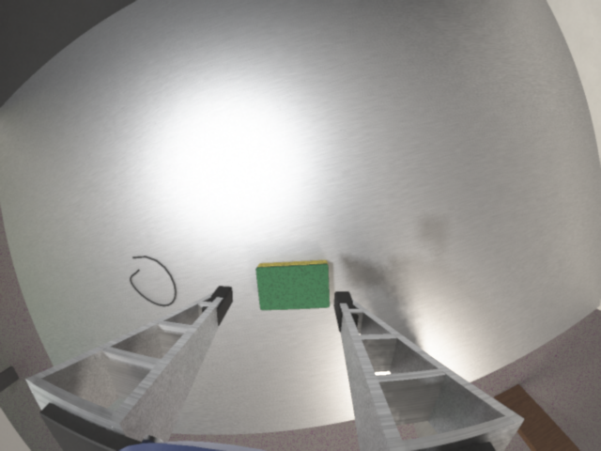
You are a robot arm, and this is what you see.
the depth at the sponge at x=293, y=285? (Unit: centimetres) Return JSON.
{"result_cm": 40.6}

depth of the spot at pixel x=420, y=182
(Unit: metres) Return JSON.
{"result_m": 0.408}

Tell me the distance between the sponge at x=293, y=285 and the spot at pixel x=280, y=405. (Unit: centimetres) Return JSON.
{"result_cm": 27.1}

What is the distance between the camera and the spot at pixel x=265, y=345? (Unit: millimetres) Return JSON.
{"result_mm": 452}

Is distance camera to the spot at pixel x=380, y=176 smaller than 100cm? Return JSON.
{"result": true}

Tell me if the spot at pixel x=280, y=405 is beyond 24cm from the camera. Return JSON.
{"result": true}

